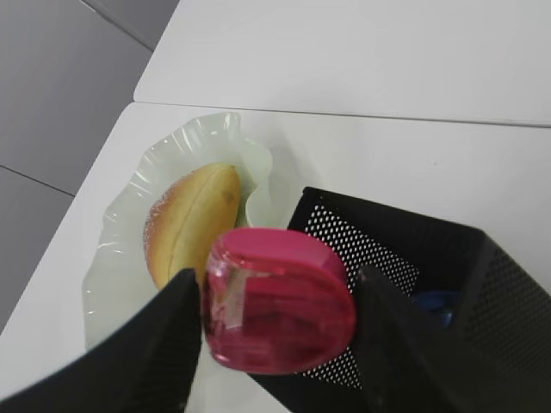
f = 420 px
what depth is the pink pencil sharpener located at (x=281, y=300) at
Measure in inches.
4.2 inches.
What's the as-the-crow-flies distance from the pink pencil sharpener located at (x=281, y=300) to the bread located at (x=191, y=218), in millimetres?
230 millimetres.
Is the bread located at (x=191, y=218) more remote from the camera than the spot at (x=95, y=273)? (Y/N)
N.
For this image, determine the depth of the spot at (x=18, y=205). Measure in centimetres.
105.3 centimetres.
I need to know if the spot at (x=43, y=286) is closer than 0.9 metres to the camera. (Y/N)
Y.
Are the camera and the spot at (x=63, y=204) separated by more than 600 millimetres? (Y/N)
Y.
